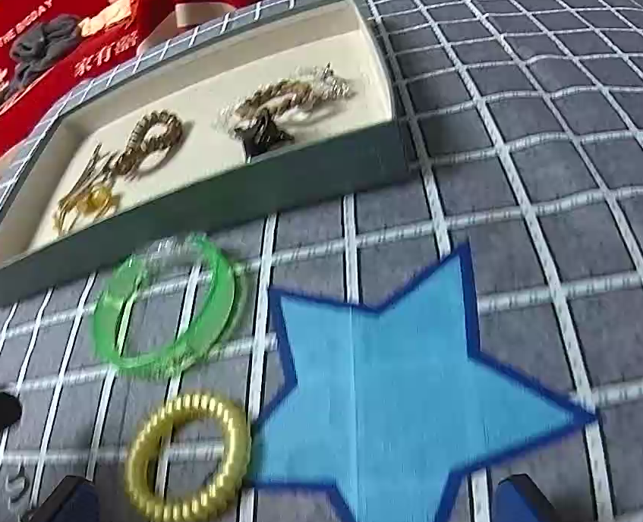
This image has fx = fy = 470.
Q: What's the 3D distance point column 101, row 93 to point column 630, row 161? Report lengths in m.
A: 0.409
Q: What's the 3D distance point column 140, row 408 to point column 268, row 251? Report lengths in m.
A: 0.091
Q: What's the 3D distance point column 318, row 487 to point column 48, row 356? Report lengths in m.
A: 0.177
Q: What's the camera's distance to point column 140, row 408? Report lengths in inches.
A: 7.2
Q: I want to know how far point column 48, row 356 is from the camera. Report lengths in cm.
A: 22.6
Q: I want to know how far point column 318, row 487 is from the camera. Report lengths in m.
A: 0.140
